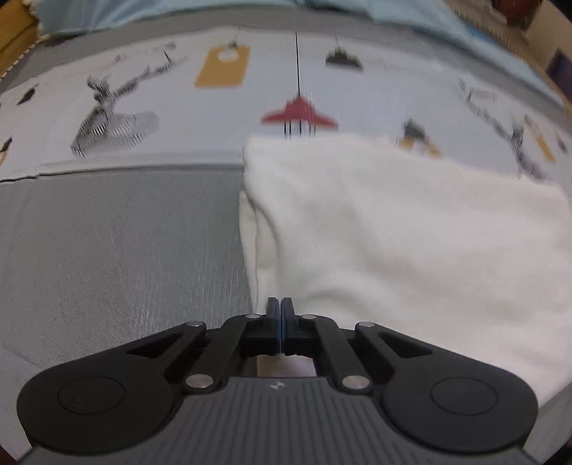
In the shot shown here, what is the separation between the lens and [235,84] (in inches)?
10.96

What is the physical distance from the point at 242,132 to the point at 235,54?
0.569 ft

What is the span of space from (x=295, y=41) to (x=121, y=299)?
16.72 inches

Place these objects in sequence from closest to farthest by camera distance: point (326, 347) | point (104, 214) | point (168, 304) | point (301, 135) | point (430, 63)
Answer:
1. point (326, 347)
2. point (168, 304)
3. point (104, 214)
4. point (301, 135)
5. point (430, 63)

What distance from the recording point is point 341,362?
0.07 meters

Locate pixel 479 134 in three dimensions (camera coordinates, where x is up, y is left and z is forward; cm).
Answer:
(15.4, -28.8, 28.4)

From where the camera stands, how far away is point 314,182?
0.19 m

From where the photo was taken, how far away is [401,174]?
0.20m

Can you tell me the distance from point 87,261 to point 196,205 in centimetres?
11.0

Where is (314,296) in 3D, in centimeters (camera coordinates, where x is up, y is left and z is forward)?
(-3.4, -2.1, 16.2)

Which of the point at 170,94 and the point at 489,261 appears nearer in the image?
the point at 489,261

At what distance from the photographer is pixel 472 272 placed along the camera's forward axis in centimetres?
17.8

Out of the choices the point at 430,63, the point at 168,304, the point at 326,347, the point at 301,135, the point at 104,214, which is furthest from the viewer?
the point at 430,63

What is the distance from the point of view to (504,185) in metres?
0.22

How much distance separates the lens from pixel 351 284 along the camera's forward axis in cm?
16.5

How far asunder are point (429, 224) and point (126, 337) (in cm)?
24.8

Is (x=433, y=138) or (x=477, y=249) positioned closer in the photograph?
(x=477, y=249)

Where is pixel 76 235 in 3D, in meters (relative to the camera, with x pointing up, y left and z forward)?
(0.006, 0.188, 0.193)

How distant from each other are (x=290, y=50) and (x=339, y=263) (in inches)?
13.15

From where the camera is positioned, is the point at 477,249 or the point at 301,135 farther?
the point at 301,135

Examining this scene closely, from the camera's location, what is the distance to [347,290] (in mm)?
164

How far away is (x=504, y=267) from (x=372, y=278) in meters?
0.15

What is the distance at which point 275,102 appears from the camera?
26.7cm
